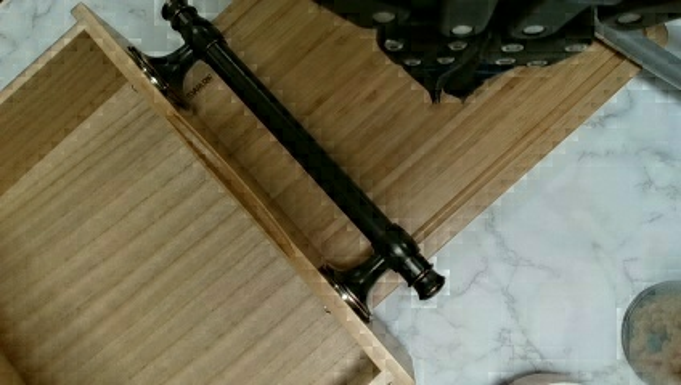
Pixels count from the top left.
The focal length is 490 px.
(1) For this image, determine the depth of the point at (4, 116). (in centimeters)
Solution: 39.3
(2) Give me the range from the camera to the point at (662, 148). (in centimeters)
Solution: 42.4
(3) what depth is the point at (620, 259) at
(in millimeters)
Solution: 417
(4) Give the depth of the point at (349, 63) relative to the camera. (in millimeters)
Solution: 448
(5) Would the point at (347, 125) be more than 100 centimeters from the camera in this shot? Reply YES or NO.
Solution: NO
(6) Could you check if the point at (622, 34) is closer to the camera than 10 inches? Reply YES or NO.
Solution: NO
